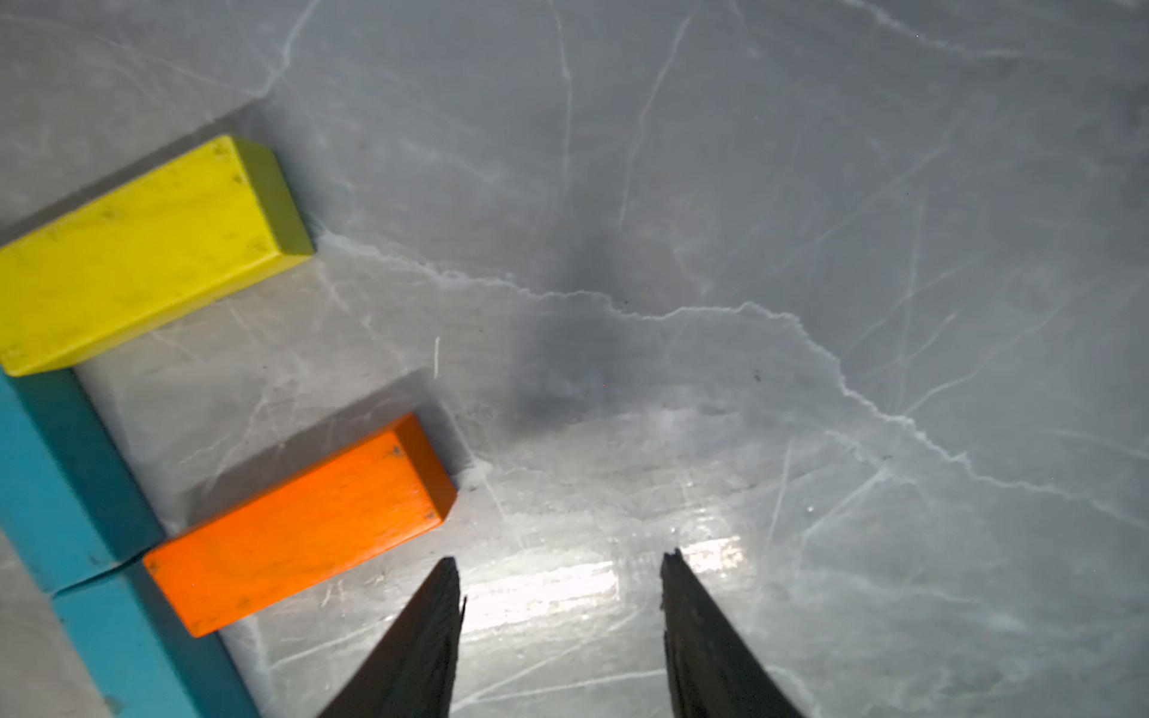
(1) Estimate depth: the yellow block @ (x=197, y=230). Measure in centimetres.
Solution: approx. 10.2 centimetres
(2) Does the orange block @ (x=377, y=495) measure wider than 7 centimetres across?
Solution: no
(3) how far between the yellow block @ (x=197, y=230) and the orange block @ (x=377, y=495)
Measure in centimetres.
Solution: approx. 7.8 centimetres
